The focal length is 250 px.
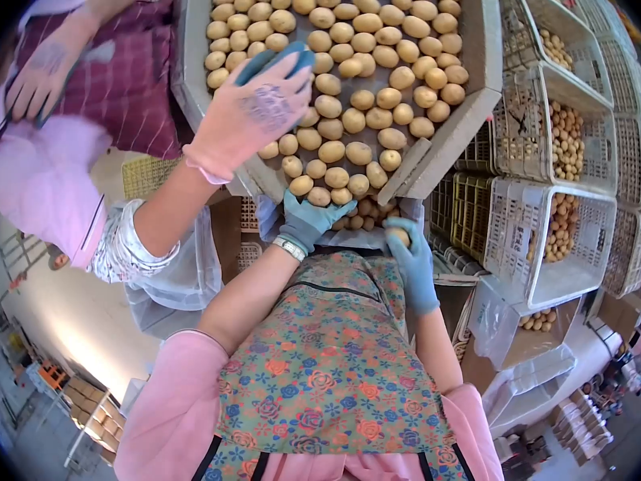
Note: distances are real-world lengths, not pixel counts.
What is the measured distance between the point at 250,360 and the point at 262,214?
0.466 meters

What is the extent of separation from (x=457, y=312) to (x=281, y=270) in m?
0.710

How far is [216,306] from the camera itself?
0.377 metres

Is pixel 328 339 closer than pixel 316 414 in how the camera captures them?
No

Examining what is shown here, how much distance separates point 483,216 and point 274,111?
875mm

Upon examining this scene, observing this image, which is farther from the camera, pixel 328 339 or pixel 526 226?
pixel 526 226

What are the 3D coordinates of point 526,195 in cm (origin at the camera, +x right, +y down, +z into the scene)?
(57.3, -13.0, 50.6)

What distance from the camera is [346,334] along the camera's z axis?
33.9 centimetres

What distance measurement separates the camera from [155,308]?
0.968 metres

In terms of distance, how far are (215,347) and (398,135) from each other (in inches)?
19.10

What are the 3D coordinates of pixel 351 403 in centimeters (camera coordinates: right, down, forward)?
(3.1, 17.0, 21.8)

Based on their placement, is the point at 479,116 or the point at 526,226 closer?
the point at 479,116

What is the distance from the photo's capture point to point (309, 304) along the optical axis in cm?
42.2

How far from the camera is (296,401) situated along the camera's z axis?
211mm

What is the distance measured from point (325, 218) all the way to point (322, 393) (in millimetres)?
346

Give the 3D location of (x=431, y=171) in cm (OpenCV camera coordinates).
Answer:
(19.3, -12.1, 39.2)

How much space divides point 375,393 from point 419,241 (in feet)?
0.868

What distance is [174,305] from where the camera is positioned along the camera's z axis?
0.793 m

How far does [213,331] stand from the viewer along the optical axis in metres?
0.346

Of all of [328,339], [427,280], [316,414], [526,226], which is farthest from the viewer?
[526,226]

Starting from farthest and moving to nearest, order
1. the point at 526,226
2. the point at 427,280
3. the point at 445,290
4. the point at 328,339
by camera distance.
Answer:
the point at 445,290, the point at 526,226, the point at 427,280, the point at 328,339

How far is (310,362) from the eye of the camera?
0.873 ft

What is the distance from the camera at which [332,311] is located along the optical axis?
0.406 m
